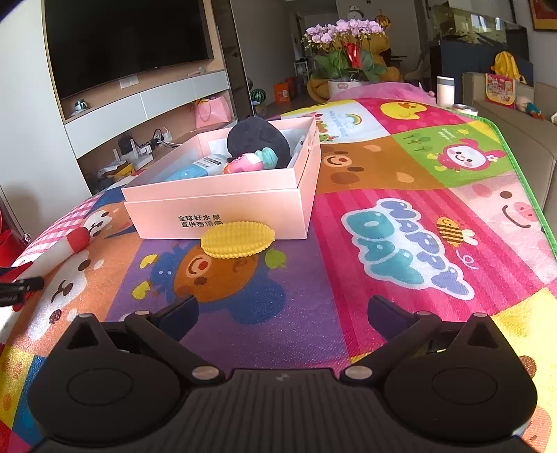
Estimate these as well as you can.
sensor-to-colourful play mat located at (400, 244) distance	20.4 cm
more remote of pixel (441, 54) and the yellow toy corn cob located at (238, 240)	pixel (441, 54)
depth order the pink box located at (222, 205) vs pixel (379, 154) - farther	pixel (379, 154)
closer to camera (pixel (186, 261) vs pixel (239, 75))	pixel (186, 261)
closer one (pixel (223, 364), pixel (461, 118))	pixel (223, 364)
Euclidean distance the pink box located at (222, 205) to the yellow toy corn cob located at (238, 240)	3.5 cm
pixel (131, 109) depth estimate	119.5 cm
